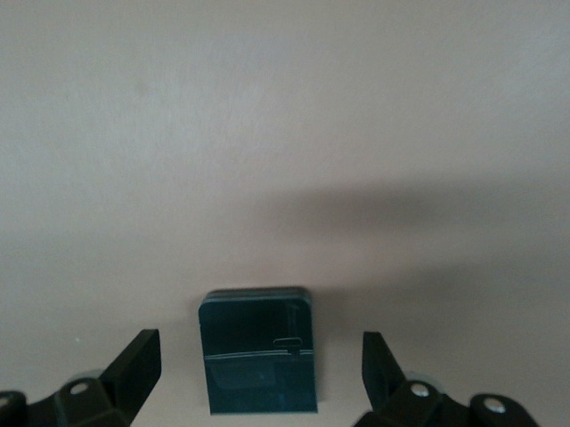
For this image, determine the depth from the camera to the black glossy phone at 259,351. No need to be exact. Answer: About 22 centimetres
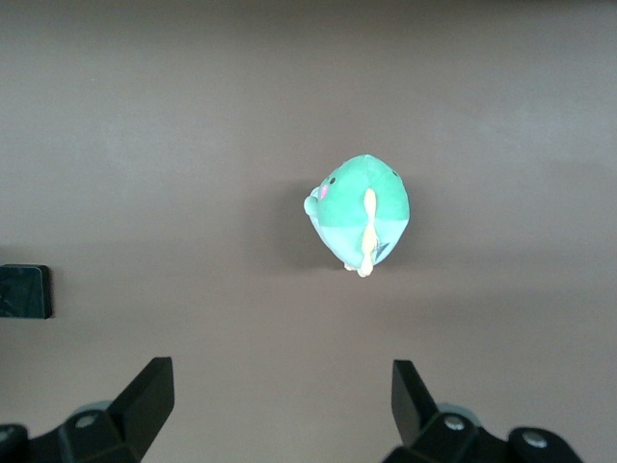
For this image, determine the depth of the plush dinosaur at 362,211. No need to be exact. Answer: About 39 centimetres
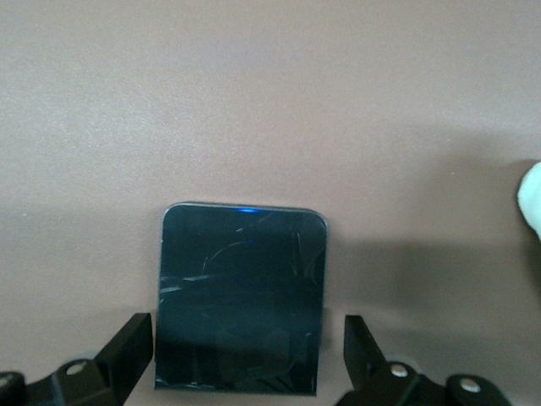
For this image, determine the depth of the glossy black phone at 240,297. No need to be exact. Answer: About 15 centimetres
